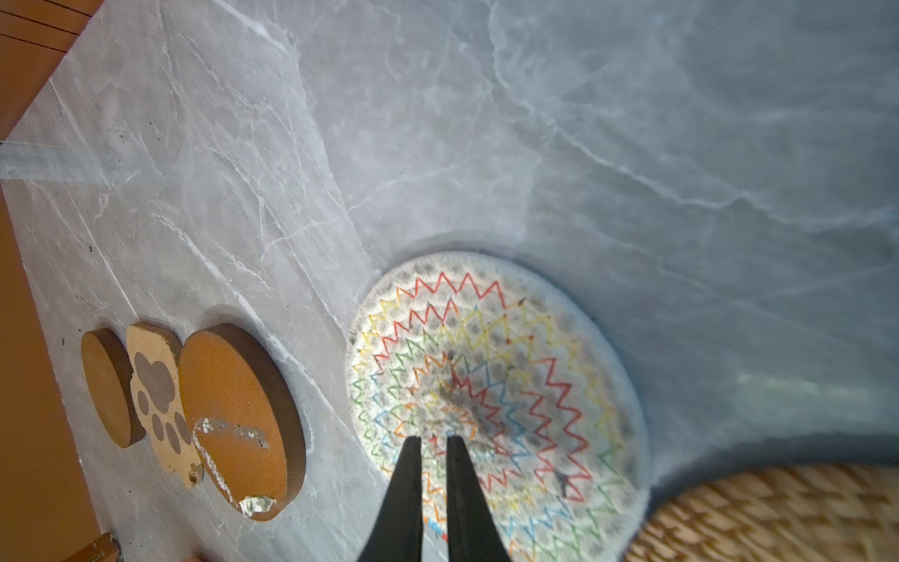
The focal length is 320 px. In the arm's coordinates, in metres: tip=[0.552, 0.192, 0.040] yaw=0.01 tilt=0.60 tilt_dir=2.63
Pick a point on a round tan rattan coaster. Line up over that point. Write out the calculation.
Round tan rattan coaster: at (782, 504)
Where the gripper would land: (458, 422)
Error right in the picture ≈ 0.078 m
Error up in the picture ≈ 0.008 m (measured parallel to the ground, though from here the point appears below the landing spot)
Picture right, in the arm's axes = (cos(yaw), sin(yaw)) = (cos(0.01), sin(0.01)) = (1.000, 0.010)
Picture up, in the arm's axes = (-sin(yaw), cos(yaw)) = (-0.010, 1.000)
Move = error right * picture right + error up * picture up = 0.078 * (1.000, 0.010) + 0.008 * (-0.010, 1.000) = (0.078, 0.009) m
Target = tip + move = (0.552, 0.192) + (0.078, 0.009) = (0.630, 0.201) m
Distance to move = sqrt(0.078^2 + 0.009^2) = 0.079 m
Lined up before moving (within 0.02 m)? 0.079 >= 0.02, so no
